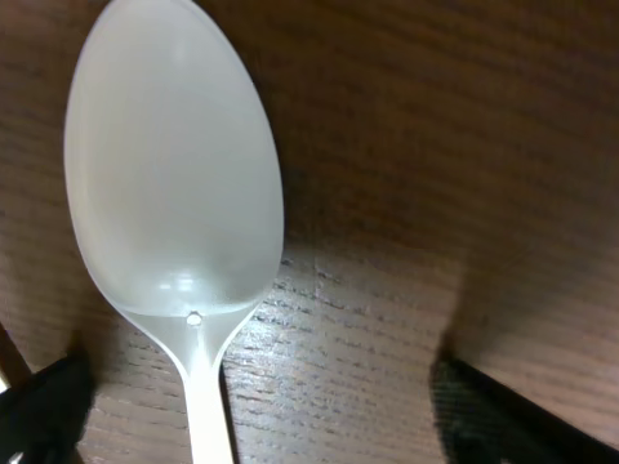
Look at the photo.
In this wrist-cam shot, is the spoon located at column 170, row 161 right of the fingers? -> no
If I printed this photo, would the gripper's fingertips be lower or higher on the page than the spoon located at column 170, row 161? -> lower
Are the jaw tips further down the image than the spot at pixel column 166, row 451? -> no
